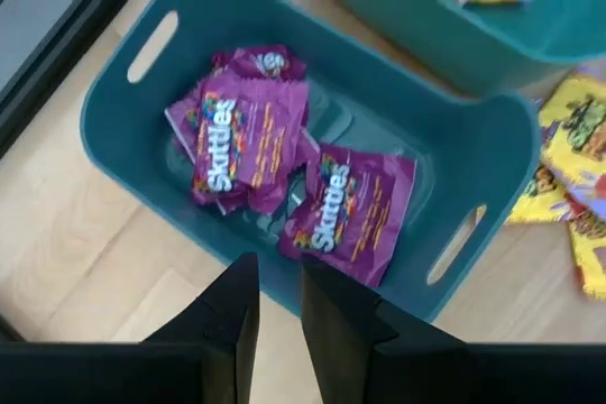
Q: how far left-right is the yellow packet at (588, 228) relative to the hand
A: Right: 7.8 inches
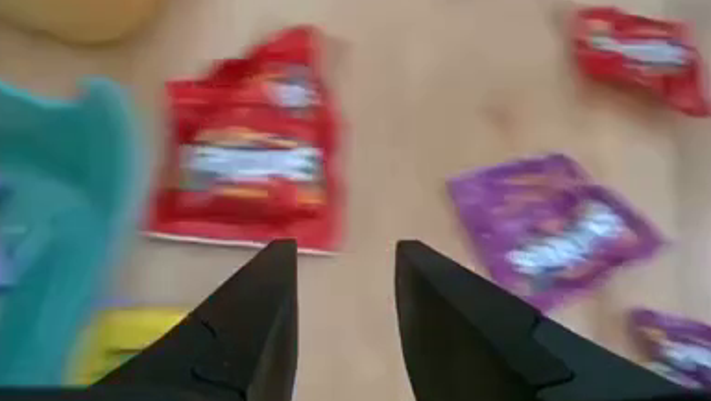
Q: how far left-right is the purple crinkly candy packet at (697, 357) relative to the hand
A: Right: 6.5 inches
